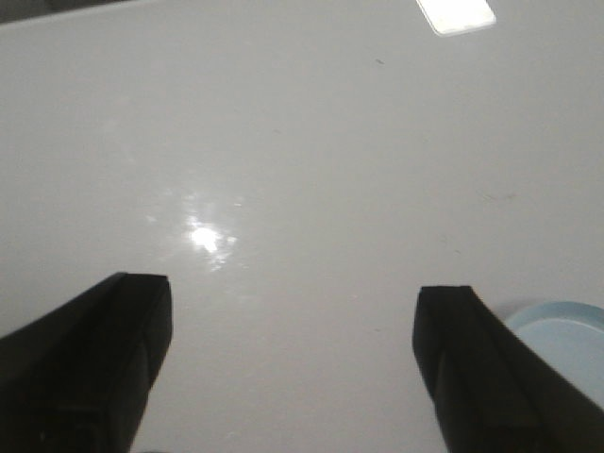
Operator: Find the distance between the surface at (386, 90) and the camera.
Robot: 546 mm
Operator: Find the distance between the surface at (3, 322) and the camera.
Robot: 421 mm
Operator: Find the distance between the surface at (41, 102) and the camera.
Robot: 528 mm
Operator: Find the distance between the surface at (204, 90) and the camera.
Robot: 541 mm
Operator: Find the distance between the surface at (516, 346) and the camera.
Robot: 87 mm
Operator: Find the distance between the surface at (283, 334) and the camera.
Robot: 418 mm
